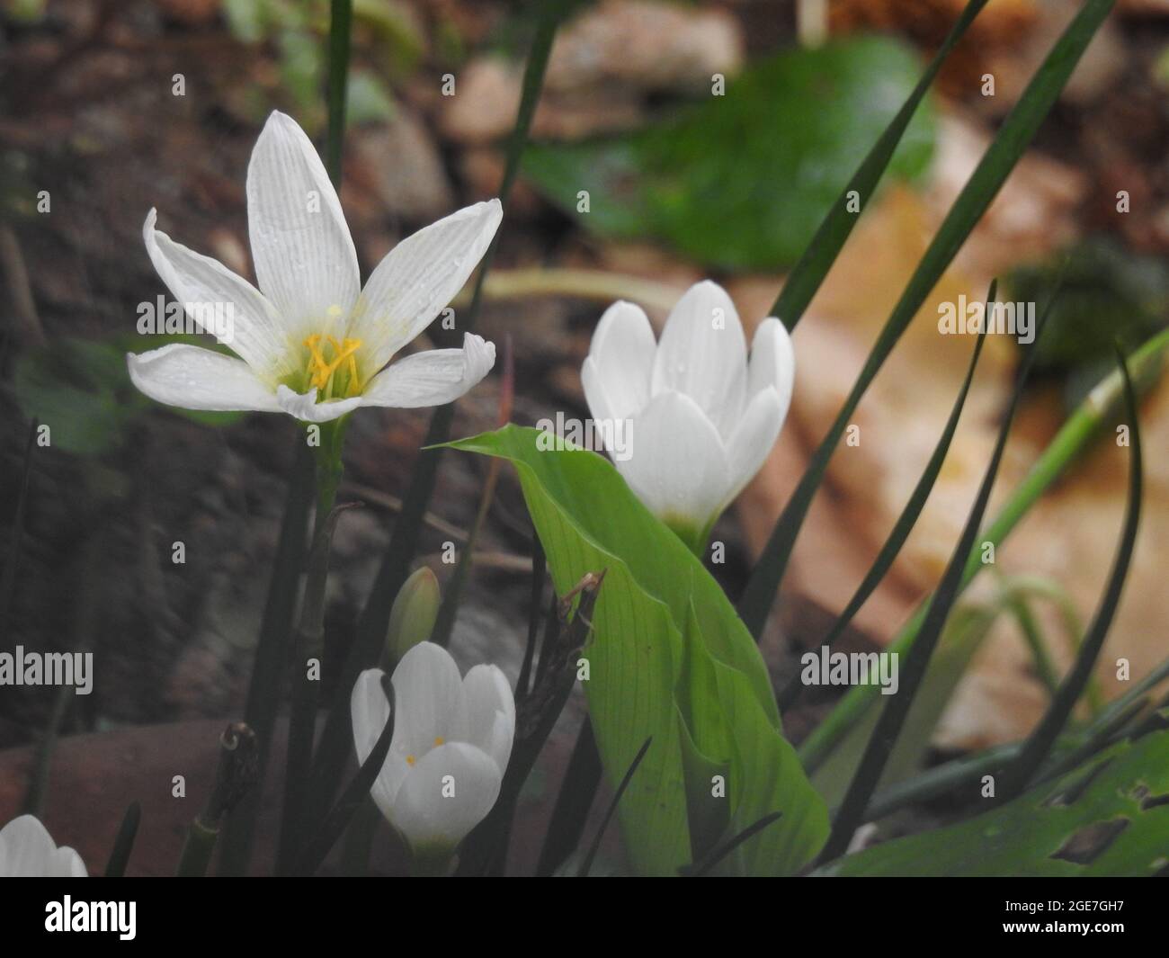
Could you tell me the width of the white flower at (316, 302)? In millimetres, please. 50 mm
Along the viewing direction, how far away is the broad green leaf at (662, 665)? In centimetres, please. 28 cm
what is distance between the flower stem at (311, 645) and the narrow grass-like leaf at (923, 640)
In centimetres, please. 10 cm
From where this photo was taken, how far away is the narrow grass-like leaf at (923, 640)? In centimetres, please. 30 cm
